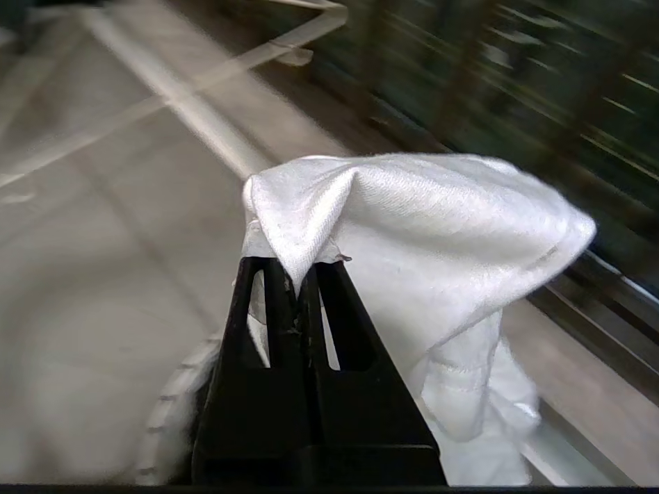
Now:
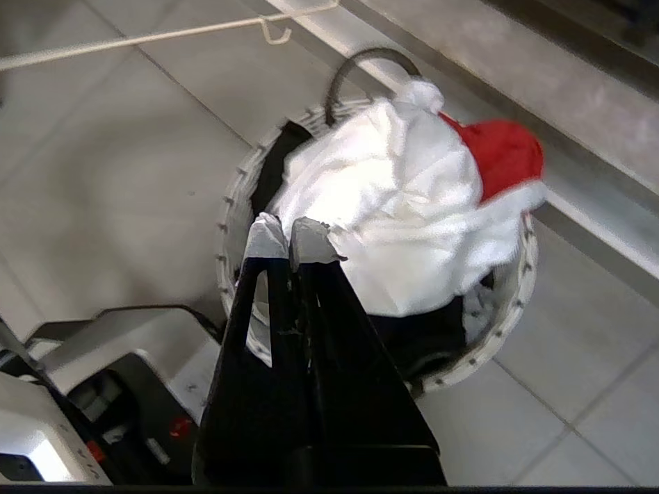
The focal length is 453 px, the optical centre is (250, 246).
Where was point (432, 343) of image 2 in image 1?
out of view
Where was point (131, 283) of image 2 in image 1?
[34, 449]
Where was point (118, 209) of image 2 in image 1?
[41, 355]
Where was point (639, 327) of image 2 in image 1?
out of view
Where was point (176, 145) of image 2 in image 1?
[122, 295]
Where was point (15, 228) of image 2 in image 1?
out of view
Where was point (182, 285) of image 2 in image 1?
[96, 460]
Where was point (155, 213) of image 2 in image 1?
[82, 367]
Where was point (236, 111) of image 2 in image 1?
[190, 270]
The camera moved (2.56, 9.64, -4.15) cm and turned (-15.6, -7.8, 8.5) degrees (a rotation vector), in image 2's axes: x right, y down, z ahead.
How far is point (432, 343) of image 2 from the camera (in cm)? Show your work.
Same point in image 1: out of view, so can't triangulate
Estimated depth ≈ 48.9 cm
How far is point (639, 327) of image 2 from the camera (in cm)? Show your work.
Same point in image 1: out of view, so can't triangulate
Estimated depth ≈ 71.8 cm
